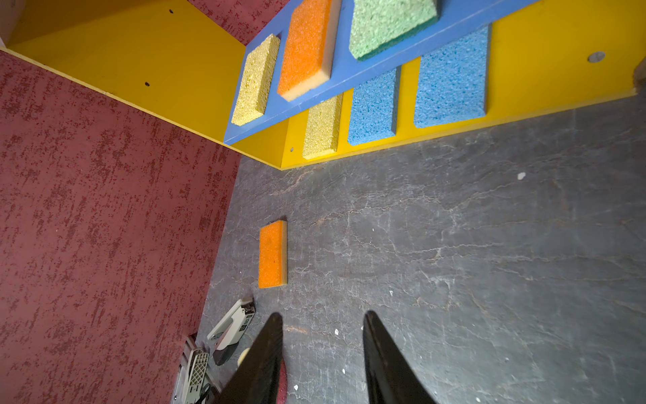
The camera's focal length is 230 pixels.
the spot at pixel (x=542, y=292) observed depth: 20 centimetres.
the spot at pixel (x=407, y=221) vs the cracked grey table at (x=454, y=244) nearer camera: The cracked grey table at (x=454, y=244).
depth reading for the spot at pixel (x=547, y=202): 21 centimetres.
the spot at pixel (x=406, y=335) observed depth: 26 centimetres.
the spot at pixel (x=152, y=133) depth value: 60 centimetres.
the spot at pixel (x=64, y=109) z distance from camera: 49 centimetres.
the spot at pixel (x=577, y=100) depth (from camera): 20 centimetres.
